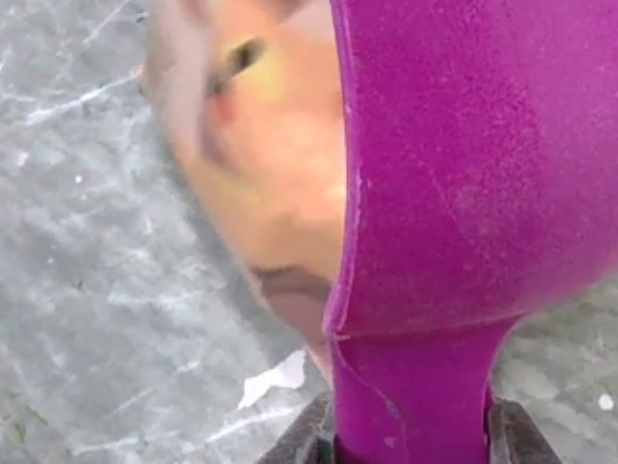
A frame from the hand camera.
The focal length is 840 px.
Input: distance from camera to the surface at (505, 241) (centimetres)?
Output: 8.3
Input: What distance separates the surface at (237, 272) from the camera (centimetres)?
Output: 41.9
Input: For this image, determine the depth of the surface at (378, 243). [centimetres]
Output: 8.4
